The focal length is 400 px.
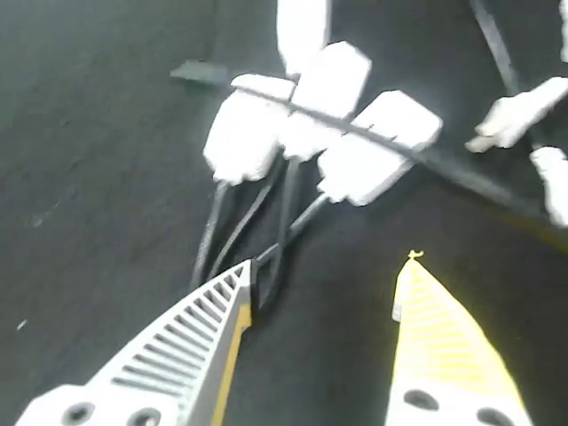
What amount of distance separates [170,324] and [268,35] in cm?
19.6

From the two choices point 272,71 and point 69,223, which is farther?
point 272,71

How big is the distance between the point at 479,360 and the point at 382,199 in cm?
11.4

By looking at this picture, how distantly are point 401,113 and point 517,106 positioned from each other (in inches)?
2.01

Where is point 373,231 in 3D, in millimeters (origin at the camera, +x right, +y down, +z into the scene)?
(45, 11, 185)

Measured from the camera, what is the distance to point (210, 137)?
19.5cm

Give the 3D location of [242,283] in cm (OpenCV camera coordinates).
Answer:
(-0.9, 2.1, 11.1)

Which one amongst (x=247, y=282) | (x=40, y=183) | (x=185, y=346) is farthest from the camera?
(x=40, y=183)

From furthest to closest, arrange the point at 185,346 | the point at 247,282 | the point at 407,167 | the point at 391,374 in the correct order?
the point at 407,167 → the point at 391,374 → the point at 247,282 → the point at 185,346

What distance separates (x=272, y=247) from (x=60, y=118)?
149 mm

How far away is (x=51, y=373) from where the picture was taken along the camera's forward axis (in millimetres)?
178

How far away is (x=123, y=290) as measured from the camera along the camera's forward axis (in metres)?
0.189

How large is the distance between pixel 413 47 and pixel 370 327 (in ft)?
0.503

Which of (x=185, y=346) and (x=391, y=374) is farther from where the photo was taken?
(x=391, y=374)

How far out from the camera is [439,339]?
0.295ft

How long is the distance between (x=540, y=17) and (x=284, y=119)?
0.516ft

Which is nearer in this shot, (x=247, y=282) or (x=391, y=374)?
(x=247, y=282)

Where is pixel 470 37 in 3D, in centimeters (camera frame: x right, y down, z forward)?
(10.7, -9.3, 22.2)

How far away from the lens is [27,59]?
0.844 feet

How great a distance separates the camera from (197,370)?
0.084 meters

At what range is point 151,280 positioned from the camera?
189 millimetres

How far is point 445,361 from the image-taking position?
0.277ft

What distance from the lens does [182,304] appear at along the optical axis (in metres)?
0.103
